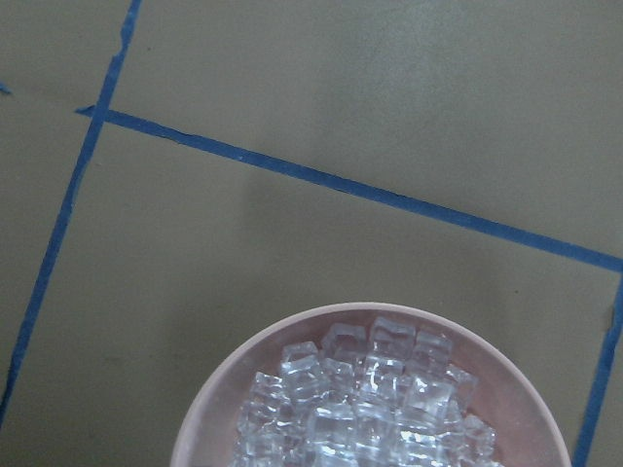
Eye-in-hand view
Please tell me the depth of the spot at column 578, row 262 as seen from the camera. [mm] I'd estimate 322 millimetres.
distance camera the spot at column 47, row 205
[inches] The depth is 13.5 inches.
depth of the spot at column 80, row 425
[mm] 332 millimetres or so.
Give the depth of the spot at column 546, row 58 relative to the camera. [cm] Around 33.1 centimetres.
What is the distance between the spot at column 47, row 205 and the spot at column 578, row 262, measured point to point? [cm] It's about 39.5 centimetres.
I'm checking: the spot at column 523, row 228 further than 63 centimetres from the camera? no
